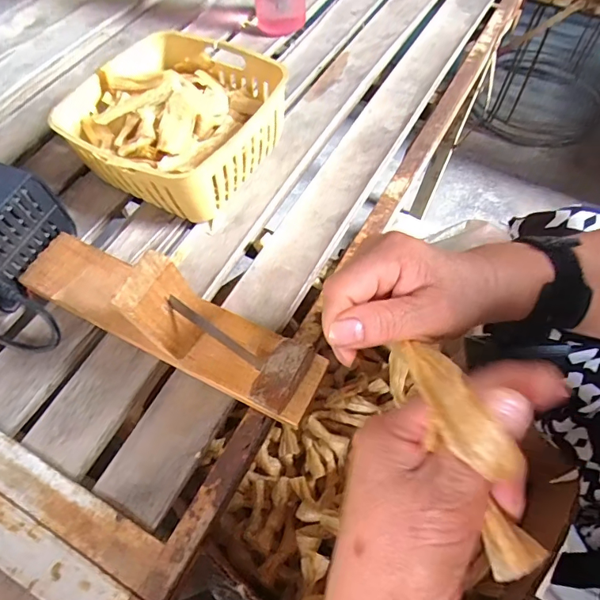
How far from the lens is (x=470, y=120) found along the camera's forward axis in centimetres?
112.8

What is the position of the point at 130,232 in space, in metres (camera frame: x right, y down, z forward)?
(-0.169, -0.067, 0.443)

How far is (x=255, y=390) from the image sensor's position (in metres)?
0.33

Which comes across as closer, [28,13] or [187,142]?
[187,142]

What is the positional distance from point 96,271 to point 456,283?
307 millimetres

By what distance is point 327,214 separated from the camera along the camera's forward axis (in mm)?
451

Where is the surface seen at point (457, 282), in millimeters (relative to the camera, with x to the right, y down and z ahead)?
(88, -10, 247)

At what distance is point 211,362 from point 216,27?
1.676ft

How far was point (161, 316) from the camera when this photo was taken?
300 millimetres

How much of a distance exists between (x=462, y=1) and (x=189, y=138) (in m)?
0.49

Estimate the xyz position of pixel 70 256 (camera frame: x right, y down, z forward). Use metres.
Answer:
(-0.207, -0.039, 0.401)

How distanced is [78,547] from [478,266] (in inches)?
13.14

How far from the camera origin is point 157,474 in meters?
0.34

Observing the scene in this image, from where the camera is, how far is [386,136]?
507mm

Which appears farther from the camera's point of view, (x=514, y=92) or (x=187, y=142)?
(x=514, y=92)

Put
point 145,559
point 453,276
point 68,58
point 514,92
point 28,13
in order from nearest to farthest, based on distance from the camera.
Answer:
point 453,276
point 145,559
point 68,58
point 28,13
point 514,92

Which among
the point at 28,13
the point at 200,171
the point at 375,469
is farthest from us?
the point at 28,13

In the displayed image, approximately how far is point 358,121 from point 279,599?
1.670ft

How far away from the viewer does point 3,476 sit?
0.34 metres

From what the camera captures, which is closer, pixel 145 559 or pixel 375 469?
pixel 375 469

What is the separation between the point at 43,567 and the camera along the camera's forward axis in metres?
0.31

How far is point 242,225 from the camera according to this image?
44.2cm

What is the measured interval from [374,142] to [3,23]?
546 mm
